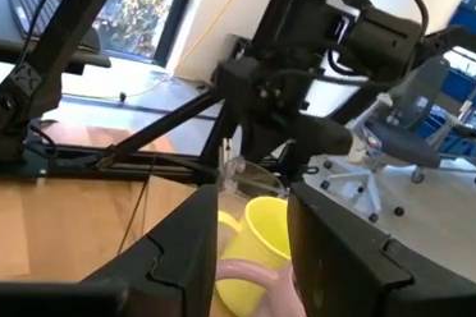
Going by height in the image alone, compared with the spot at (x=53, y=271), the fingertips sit higher.
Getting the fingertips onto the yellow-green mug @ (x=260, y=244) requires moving 31 millimetres to the right, 148 millimetres down and 183 millimetres forward.
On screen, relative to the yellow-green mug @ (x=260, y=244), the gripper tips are higher.
